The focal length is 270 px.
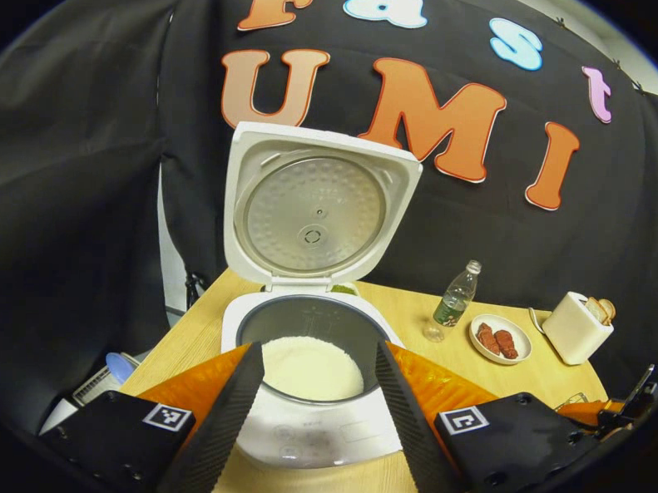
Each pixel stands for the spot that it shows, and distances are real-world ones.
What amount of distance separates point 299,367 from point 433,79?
0.75 m

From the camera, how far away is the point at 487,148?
54.0 centimetres

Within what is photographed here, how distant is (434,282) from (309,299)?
49.9cm

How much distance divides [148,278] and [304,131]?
93.8 centimetres

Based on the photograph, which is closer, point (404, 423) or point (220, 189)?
point (404, 423)

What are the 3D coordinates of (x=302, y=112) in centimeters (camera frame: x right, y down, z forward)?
(-6.5, -38.9, 60.3)

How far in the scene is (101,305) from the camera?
0.61 metres

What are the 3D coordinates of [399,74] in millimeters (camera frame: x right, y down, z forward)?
(176, -465, 497)

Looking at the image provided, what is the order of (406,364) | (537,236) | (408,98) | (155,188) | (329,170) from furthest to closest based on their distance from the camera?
1. (155,188)
2. (537,236)
3. (408,98)
4. (329,170)
5. (406,364)

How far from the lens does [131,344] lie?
32.08 inches

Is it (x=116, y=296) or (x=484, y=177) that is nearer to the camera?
(x=484, y=177)

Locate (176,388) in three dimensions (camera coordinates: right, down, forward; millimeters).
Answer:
(-64, 70, 85)

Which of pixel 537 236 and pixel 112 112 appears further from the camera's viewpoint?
pixel 537 236

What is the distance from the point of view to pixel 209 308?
54.9 cm

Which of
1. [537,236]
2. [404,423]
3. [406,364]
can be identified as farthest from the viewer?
[537,236]

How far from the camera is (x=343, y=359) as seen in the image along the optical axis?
16.62 inches

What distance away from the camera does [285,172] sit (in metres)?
0.29

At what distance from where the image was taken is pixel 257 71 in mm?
562

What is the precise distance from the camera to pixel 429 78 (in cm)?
48.7

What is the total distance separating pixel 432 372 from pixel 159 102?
1.00m

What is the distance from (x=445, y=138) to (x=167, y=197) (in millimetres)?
918

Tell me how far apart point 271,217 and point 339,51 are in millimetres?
545

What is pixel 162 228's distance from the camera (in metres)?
0.89
